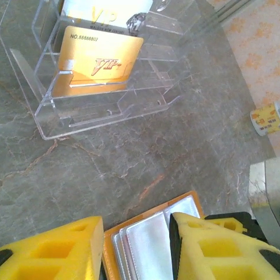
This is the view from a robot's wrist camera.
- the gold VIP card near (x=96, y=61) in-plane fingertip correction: left by 3.3 centimeters, up by 4.9 centimeters
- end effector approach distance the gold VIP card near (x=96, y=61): 12.4 centimeters
